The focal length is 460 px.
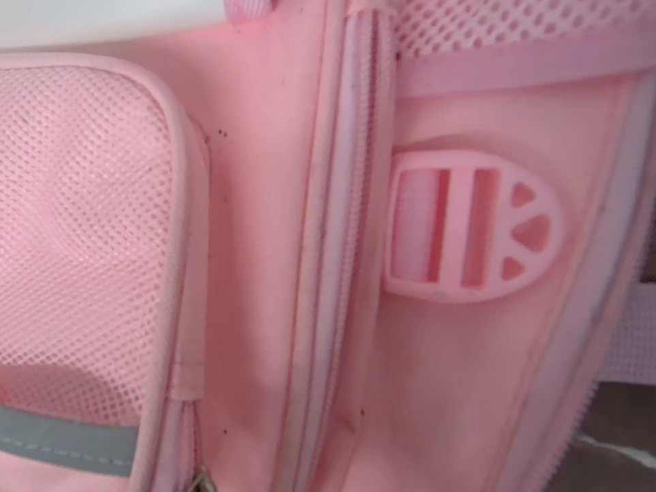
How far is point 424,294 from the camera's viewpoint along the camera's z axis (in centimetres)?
11.1

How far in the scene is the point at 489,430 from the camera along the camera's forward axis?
0.110 m

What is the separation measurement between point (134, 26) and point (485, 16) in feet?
0.256

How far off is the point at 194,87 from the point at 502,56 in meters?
0.065

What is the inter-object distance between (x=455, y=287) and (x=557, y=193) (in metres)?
0.026

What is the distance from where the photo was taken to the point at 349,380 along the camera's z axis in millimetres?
108

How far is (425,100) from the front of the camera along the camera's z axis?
11.0 cm

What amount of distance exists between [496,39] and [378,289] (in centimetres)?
5.2

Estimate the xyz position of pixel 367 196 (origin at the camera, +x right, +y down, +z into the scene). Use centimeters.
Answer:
(0.7, -0.9, 10.5)

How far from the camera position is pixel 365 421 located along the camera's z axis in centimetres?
11.1

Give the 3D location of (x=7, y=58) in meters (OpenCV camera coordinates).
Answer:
(-0.085, -0.047, 0.108)

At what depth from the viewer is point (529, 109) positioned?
11.0cm

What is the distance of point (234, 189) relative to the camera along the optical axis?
0.106m

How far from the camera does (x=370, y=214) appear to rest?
10.6 centimetres

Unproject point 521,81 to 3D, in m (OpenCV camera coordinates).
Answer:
(0.036, -0.030, 0.108)

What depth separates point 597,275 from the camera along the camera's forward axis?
4.34 inches

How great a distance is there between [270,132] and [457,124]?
0.128 feet

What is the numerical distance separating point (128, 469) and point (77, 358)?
0.090 feet
